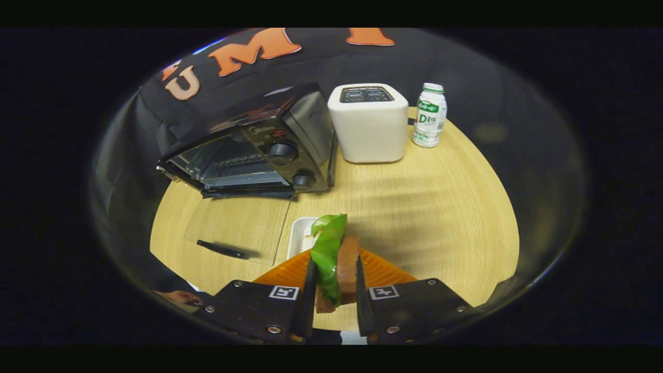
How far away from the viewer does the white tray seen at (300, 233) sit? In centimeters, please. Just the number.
25.7
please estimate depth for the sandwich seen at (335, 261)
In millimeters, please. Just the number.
113
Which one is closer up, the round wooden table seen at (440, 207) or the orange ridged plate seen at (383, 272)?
orange ridged plate
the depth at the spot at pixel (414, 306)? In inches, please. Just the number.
2.0
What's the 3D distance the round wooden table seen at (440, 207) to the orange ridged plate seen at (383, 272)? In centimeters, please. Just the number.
20.7
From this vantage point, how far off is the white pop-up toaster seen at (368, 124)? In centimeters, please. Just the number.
22.3
